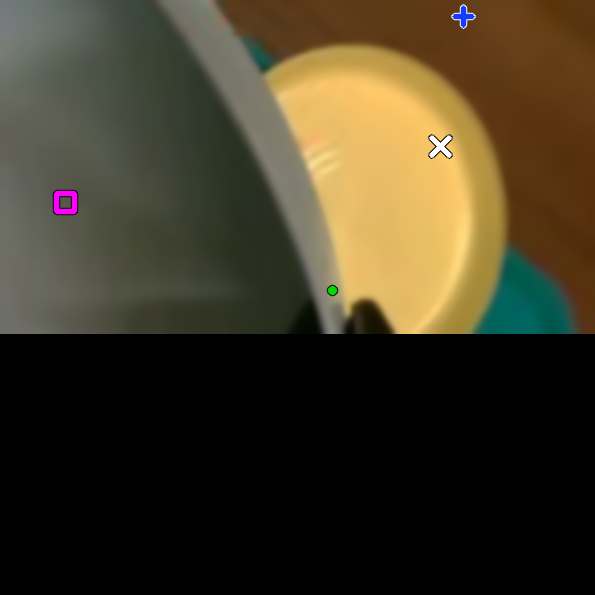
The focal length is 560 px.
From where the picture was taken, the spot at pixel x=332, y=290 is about 3.6 inches away.
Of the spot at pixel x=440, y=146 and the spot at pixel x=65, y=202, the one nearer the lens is the spot at pixel x=65, y=202.
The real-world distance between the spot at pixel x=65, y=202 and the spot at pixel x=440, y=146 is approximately 9.6 inches.
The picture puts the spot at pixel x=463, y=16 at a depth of 15.3 inches.
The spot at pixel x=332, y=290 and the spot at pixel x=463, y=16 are 13.4 inches apart.
